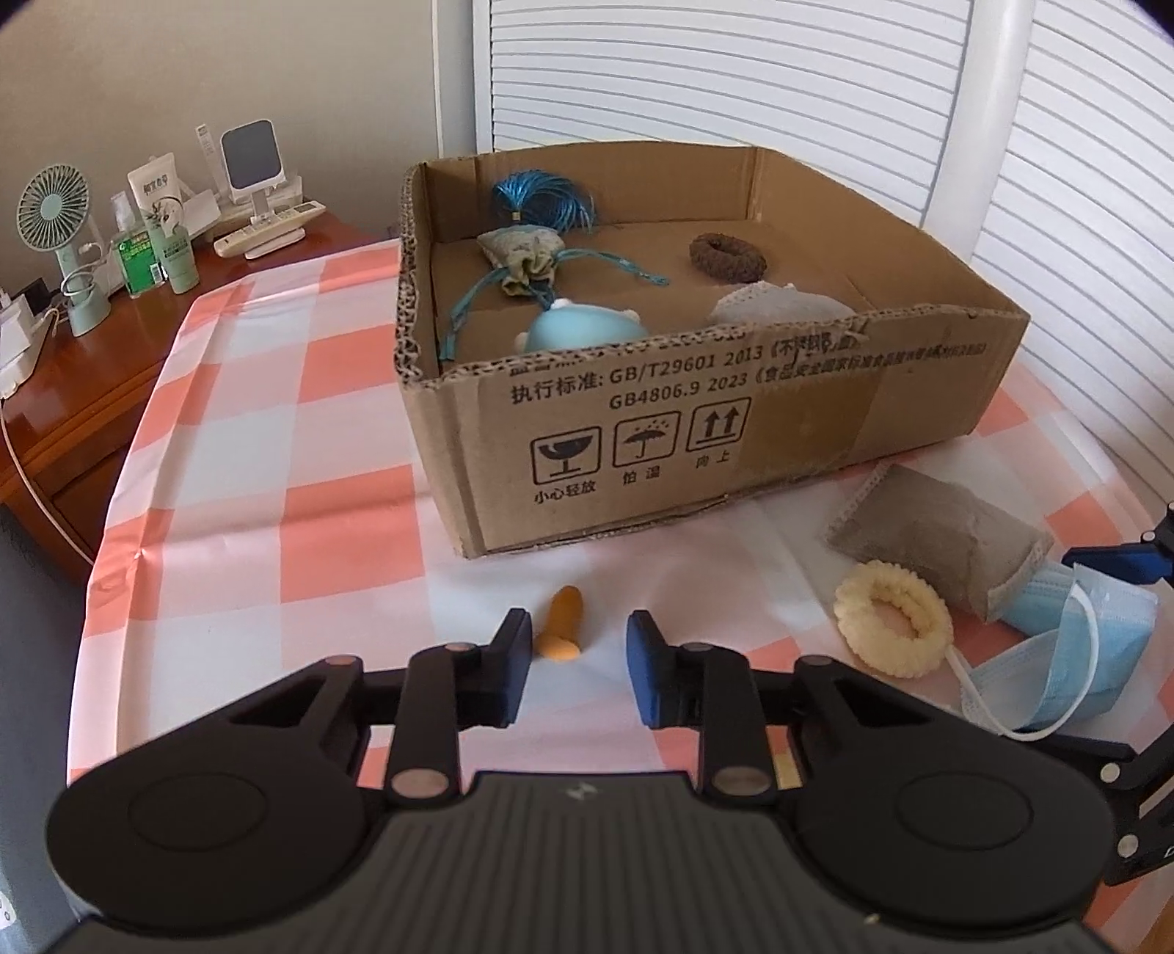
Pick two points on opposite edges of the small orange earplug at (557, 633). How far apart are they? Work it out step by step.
Physical size ≈ 2.4 cm
Edge pixels: (556, 661), (561, 587)
Apparent size = √((561 − 556)² + (661 − 587)²) = 74 px
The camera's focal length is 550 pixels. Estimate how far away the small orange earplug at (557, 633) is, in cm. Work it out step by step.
Depth = focal length × physical size ÷ apparent size = 550 × 2.4 ÷ 74 = 17.8 cm
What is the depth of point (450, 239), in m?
0.325
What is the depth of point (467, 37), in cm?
66.2
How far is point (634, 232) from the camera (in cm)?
33.9
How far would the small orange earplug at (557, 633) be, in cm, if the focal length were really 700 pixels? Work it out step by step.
Depth = focal length × physical size ÷ apparent size = 700 × 2.4 ÷ 74 = 22.7 cm
